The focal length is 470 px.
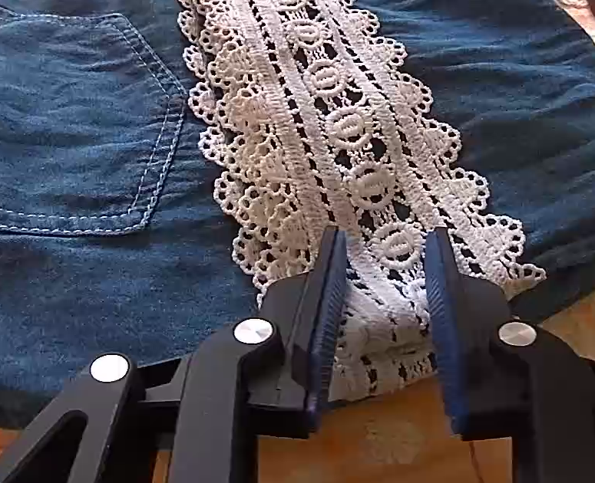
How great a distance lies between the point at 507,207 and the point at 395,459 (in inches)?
3.37

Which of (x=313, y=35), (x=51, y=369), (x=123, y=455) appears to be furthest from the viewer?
(x=313, y=35)

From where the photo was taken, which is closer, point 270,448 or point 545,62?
point 270,448

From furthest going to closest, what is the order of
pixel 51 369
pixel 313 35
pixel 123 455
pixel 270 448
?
pixel 313 35, pixel 270 448, pixel 51 369, pixel 123 455

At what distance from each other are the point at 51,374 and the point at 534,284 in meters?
0.135

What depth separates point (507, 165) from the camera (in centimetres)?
14.0

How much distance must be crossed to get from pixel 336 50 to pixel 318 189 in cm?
5.3

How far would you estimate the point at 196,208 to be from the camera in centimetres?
13.6

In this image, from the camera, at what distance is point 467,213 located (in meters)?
0.132

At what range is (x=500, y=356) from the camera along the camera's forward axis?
0.248 ft

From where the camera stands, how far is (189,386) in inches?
2.93

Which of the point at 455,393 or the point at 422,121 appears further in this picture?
the point at 422,121

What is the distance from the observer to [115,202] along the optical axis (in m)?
0.129

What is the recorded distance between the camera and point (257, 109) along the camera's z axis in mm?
144

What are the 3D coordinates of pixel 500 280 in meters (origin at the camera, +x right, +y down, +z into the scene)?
(0.055, 0.012, 0.122)

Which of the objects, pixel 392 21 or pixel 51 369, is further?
pixel 392 21

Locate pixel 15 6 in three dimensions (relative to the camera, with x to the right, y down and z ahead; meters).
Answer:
(-0.120, -0.084, 0.151)

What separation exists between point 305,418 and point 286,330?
0.021 metres

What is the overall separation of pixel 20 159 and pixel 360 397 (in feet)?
0.384

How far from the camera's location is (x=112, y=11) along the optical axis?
0.163 m

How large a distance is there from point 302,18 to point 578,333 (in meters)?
0.153

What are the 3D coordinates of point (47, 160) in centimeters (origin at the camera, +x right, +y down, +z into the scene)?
(-7.6, -1.9, 12.6)

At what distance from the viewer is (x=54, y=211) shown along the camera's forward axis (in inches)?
4.71
